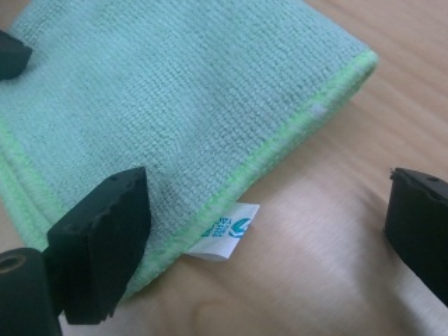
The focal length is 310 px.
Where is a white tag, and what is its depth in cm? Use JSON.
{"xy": [226, 234], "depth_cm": 9.1}
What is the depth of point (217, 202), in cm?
8.7
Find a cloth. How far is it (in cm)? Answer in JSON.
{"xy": [156, 90], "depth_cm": 10.0}
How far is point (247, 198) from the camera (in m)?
0.108
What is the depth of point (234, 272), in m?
0.098
